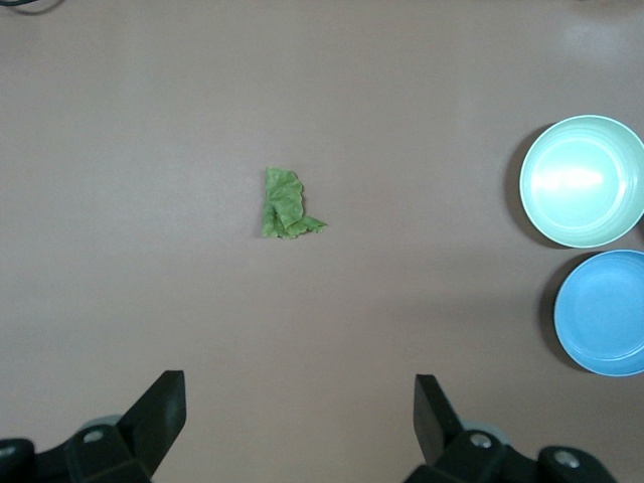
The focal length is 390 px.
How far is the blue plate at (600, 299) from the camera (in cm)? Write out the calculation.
Actual size ≈ 18.5 cm
Opposite edges: (599, 254), (599, 373)
Size in pixels = 373 - 254 = 119 px
Distance = focal length × actual size / size in pixels = 390 × 18.5 / 119 = 60.6 cm
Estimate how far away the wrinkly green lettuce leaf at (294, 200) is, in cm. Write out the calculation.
Actual size ≈ 9.9 cm
Opposite edges: (294, 173), (294, 237)
Size in pixels = 237 - 173 = 64 px
Distance = focal length × actual size / size in pixels = 390 × 9.9 / 64 = 60.3 cm
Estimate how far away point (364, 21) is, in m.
0.596
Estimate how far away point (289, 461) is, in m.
0.633
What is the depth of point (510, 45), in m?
0.596
